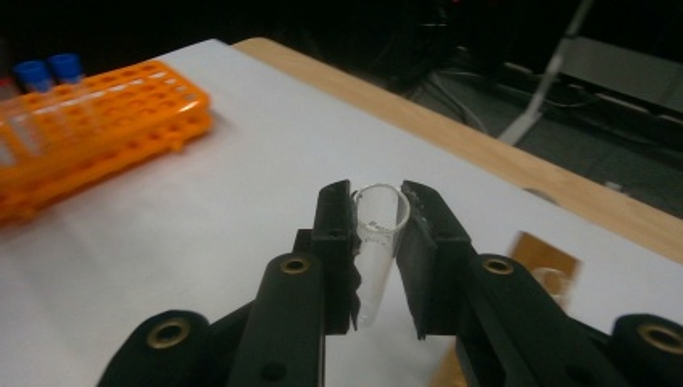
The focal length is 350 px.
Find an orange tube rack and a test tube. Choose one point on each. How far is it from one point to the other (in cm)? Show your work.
Orange tube rack: at (126, 121), depth ≈ 33.9 cm
Test tube: at (382, 205), depth ≈ 9.6 cm
Difference in the image plane ≈ 23.2 cm
Depth difference = 33.9 − 9.6 = 24.3 cm
Straight-line distance = √(difference in the image plane² + depth difference²) = √(23.2² + 24.3²) = 33.6 cm
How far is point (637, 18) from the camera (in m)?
1.39
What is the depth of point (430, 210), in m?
0.09
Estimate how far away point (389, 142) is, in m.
0.41
